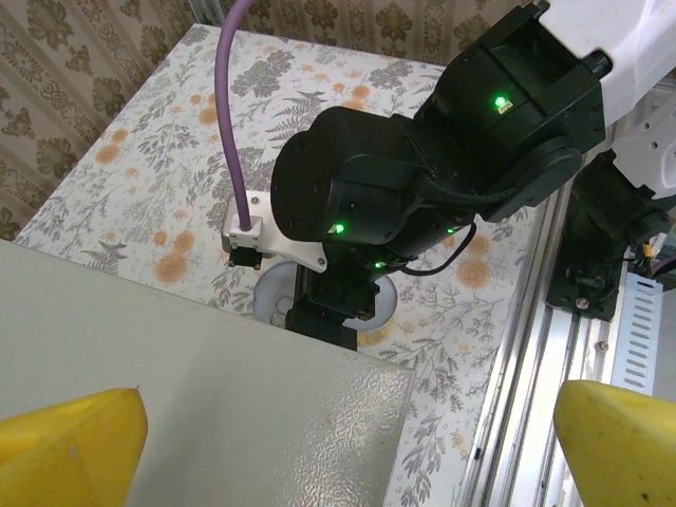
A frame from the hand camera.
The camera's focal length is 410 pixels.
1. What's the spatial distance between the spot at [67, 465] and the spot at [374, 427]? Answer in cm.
The estimated distance from the spot at [374, 427] to the spot at [67, 465] is 7.7 cm.
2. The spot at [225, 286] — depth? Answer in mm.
From where the picture was taken, the spot at [225, 286] is about 542 mm away.
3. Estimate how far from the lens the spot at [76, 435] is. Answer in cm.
The distance between the lens and the spot at [76, 435] is 7.2 cm.
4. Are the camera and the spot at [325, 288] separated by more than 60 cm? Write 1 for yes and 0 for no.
0
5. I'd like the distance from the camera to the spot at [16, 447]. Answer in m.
The depth of the spot at [16, 447] is 0.071 m.
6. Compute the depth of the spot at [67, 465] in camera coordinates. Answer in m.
The distance from the camera to the spot at [67, 465] is 0.069 m.
